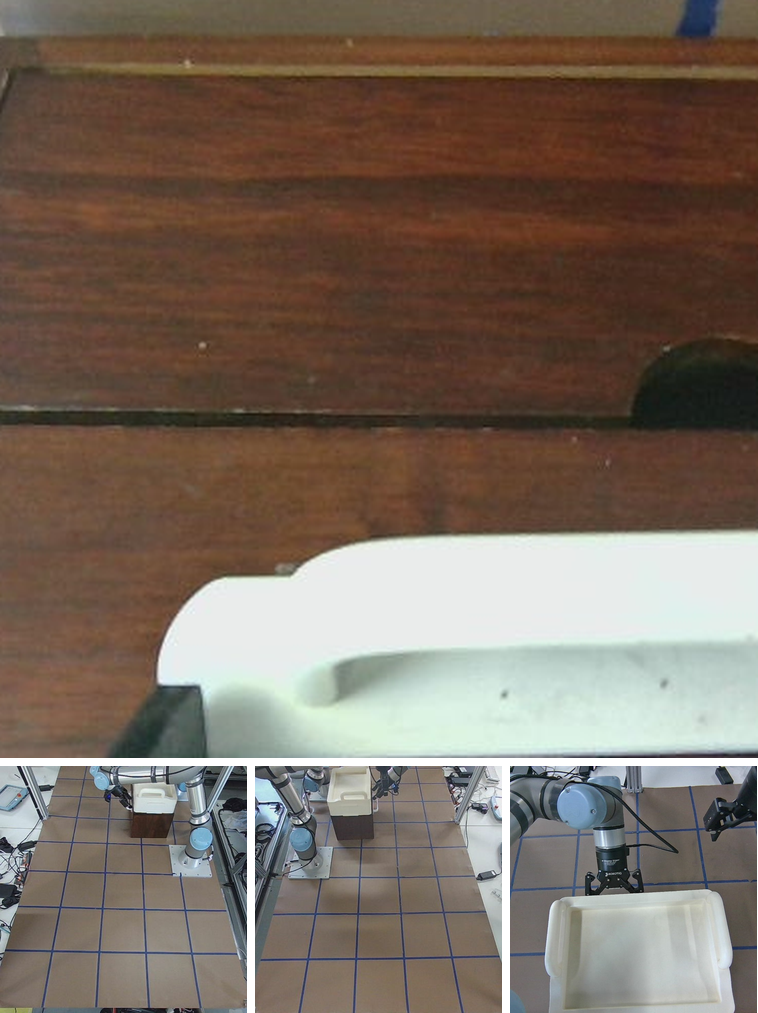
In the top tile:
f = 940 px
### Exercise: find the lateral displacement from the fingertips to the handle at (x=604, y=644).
15 mm right

